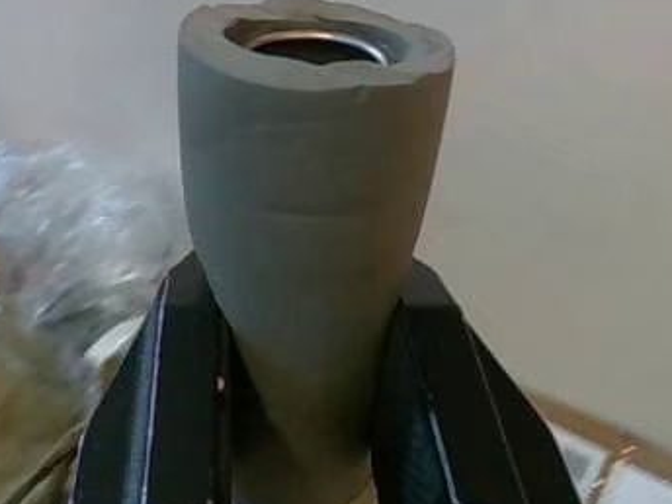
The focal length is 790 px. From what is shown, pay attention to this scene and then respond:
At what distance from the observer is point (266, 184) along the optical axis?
70mm

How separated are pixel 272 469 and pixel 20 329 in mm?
887

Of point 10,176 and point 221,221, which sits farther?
point 10,176

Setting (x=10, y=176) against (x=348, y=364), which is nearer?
(x=348, y=364)

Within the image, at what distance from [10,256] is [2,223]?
2.07 inches

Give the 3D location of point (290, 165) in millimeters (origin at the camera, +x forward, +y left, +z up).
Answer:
(68, 4, 8)

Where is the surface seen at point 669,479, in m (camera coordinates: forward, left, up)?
(0.728, -0.271, -0.185)

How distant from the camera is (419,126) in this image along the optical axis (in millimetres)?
70

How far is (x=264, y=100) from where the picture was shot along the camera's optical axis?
0.065 meters

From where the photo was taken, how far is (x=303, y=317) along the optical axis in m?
0.078

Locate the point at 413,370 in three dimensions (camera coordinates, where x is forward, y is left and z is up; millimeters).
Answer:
(78, -7, -11)

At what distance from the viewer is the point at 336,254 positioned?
0.243 ft

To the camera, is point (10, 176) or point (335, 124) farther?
point (10, 176)

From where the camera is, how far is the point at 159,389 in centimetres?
7.0

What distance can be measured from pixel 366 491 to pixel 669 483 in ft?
2.279

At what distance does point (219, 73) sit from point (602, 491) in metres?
0.744

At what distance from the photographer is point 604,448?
75.4 cm

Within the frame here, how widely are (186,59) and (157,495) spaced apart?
0.037m

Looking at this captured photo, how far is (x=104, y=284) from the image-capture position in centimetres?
86.2

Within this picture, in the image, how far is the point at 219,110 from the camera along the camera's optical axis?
6.8cm
